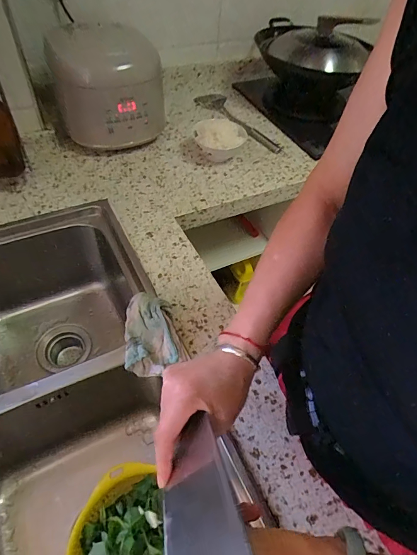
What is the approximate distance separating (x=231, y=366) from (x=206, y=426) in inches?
2.35

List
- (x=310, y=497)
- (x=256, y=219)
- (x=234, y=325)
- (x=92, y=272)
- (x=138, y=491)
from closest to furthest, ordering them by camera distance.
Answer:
(x=234, y=325), (x=310, y=497), (x=138, y=491), (x=92, y=272), (x=256, y=219)

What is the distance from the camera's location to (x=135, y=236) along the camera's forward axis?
0.691 meters

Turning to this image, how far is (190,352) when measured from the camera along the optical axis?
21.43 inches

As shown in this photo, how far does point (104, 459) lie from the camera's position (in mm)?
633

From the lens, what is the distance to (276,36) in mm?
991

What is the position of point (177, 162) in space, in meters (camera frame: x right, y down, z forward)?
(-0.074, -0.279, 0.854)

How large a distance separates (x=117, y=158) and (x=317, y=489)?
29.91 inches

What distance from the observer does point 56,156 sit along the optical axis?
0.813m

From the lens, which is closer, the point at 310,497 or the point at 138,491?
the point at 310,497

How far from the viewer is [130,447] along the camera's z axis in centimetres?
64.5

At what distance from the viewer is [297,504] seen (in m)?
0.430

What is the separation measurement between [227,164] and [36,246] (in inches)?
18.53

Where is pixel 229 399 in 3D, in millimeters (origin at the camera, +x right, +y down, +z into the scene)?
(20, 115, 332)

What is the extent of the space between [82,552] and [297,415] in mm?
370

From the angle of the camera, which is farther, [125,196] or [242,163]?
[242,163]

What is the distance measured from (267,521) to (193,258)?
418mm

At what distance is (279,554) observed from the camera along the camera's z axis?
0.238 m

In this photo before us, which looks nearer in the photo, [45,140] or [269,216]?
[45,140]

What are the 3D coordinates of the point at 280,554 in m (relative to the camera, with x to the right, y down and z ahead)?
(0.049, 0.187, 0.238)

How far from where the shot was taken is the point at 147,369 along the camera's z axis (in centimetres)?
53.5

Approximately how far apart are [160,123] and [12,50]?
0.353m

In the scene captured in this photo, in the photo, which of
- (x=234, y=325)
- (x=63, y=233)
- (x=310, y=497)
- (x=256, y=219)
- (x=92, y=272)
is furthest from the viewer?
(x=256, y=219)
